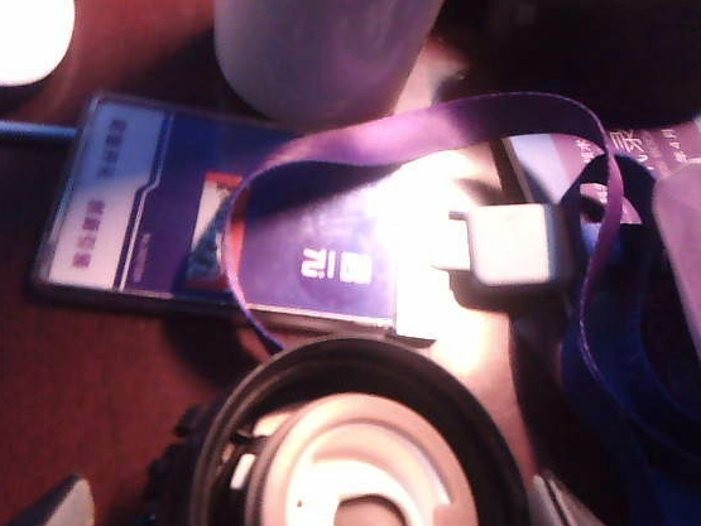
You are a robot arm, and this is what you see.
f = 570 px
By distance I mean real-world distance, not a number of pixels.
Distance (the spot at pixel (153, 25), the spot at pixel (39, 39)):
3.6cm
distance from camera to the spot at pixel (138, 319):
14.4cm
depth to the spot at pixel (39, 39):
16.5cm
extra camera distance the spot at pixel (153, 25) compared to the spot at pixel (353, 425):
8.6cm
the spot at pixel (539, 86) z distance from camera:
19.5cm
